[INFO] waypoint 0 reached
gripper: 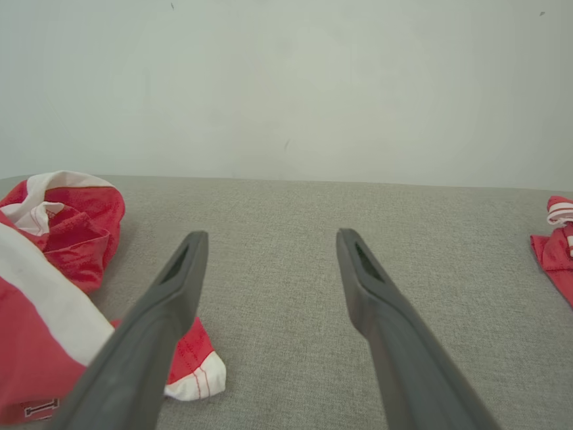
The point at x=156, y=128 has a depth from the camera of 67.7 cm.
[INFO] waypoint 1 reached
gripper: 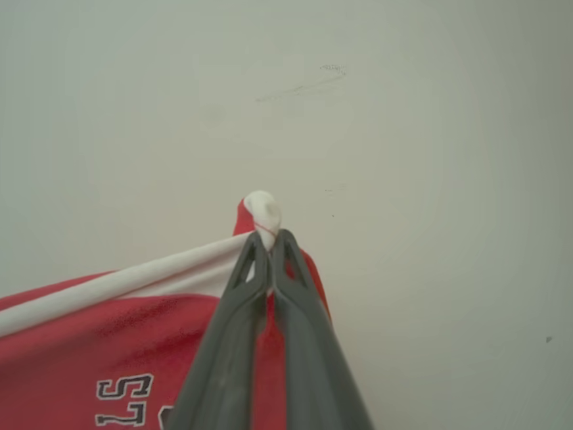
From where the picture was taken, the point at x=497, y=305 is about 25.5 cm away.
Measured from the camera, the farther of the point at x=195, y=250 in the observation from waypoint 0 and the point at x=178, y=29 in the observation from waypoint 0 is the point at x=178, y=29 in the observation from waypoint 0.
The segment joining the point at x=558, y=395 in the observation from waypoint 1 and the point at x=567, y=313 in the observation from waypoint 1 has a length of 7.1 cm.
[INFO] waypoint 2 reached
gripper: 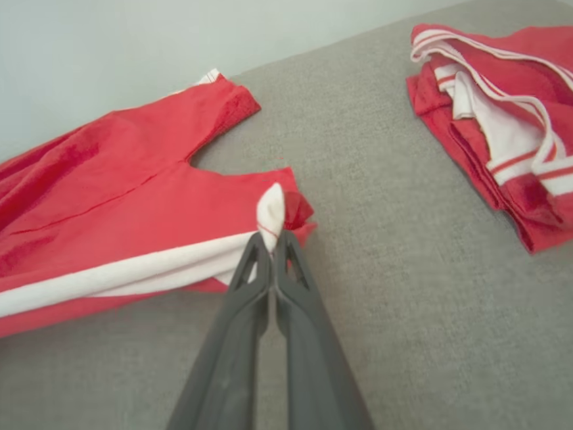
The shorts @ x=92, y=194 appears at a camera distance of 27.9 cm.
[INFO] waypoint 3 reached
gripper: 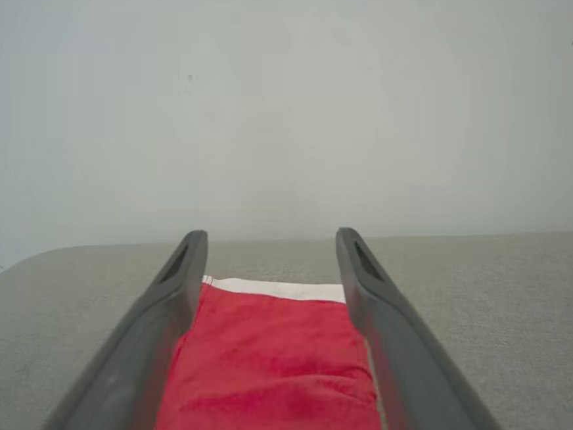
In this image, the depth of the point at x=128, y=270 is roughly 45.7 cm.
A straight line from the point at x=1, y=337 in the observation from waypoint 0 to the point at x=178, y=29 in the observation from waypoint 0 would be 56.3 cm long.
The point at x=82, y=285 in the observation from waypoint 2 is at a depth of 16.7 cm.
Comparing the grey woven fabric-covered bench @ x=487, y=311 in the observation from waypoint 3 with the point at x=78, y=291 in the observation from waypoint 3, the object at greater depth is the point at x=78, y=291 in the observation from waypoint 3.
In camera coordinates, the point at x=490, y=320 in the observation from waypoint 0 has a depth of 22.2 cm.
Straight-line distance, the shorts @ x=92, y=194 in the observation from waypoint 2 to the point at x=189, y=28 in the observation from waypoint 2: 36.7 cm.
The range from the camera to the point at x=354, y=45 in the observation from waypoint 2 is 36.3 cm.
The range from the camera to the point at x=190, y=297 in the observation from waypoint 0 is 8.7 cm.
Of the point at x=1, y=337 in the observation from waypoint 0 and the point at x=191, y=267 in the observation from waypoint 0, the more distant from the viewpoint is the point at x=1, y=337 in the observation from waypoint 0.
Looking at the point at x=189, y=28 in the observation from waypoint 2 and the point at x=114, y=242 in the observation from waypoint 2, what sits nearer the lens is the point at x=114, y=242 in the observation from waypoint 2.
